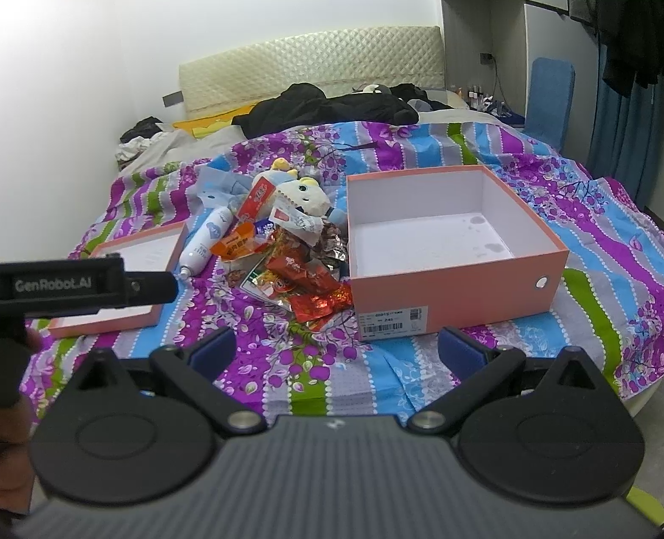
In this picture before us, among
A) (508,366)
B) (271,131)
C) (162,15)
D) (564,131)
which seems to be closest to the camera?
(508,366)

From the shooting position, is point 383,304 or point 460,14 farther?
point 460,14

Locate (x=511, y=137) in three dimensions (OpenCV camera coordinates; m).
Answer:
(0.589, -0.427, 0.847)

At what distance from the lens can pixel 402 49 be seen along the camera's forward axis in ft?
5.549

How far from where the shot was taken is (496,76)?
1751mm

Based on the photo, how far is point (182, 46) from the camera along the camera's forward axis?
1.638 meters

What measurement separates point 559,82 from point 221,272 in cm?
190.0

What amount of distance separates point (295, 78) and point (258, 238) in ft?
5.698

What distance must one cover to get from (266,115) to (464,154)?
2.490 ft

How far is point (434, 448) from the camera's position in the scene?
48 mm

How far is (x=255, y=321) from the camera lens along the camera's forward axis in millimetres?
487

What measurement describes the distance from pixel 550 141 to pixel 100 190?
2.766 m

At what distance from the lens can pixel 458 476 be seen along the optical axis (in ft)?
0.134

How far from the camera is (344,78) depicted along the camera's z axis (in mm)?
1816

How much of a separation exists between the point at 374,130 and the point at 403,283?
65.9 centimetres

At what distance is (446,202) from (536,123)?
59.20 inches

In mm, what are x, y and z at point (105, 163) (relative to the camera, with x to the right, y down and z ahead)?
(-1483, -667, 1582)

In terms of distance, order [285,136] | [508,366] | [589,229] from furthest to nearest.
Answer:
[285,136], [589,229], [508,366]

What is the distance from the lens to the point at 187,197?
2.817 ft

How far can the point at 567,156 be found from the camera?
174.7cm

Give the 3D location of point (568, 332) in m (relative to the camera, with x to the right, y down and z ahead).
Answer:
(0.356, 0.101, 0.371)

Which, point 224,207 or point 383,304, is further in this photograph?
point 224,207
